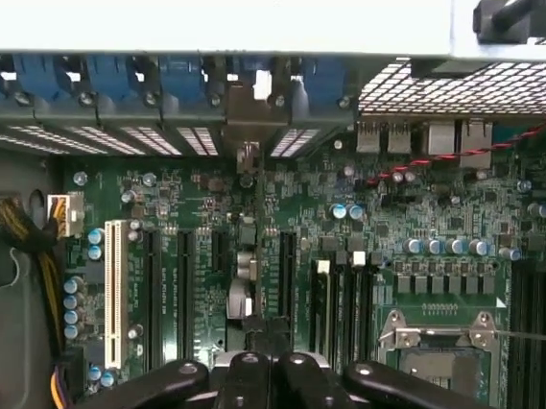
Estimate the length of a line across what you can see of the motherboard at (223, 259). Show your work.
True size ≈ 27.0 cm
Endpoints: (67, 254), (512, 269)
Size in the image = √((512 − 67)² + (269 − 254)²) = 445 px
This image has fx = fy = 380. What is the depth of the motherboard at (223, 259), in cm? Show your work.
Distance = focal length × true size / size in the image = 380 × 27.0 / 445 = 23.1 cm
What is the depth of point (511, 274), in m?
0.229
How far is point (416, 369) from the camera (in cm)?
22.7
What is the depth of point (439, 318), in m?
0.228
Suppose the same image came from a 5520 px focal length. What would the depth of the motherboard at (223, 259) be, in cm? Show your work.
Distance = focal length × true size / size in the image = 5520 × 27.0 / 445 = 334.9 cm
